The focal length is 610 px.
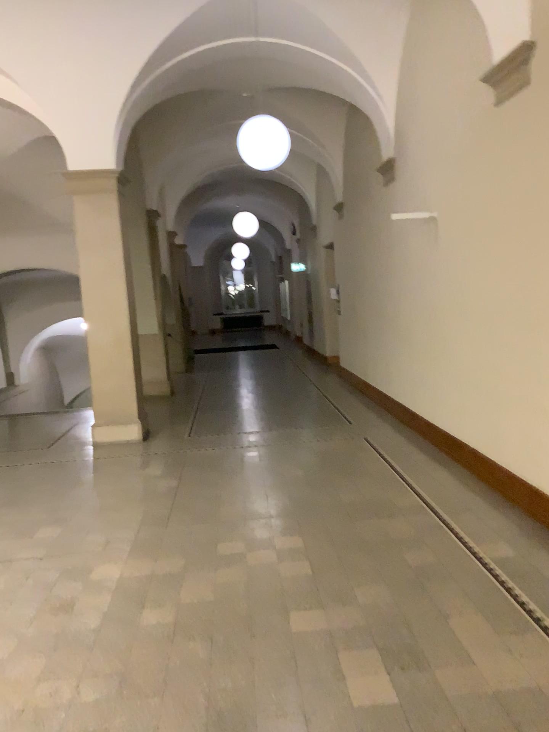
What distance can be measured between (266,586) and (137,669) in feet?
3.08

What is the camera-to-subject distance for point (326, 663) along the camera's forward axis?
9.17 feet

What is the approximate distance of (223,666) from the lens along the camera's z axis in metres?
2.82

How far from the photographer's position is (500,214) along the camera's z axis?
178 inches

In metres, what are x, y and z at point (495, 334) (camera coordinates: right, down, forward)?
(1.72, -0.18, 4.72)

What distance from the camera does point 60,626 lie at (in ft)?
10.6

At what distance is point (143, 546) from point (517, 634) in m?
2.44

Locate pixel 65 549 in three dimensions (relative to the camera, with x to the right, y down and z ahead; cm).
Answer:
(-144, 133, 422)

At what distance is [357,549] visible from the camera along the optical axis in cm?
396

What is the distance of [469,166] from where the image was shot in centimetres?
484

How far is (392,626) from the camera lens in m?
3.06

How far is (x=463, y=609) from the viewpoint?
10.4 ft

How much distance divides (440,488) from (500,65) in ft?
10.3

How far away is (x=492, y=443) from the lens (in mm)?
4906

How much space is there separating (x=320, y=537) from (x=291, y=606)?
35.6 inches

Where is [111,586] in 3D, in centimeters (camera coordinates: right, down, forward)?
(-97, 137, 365)
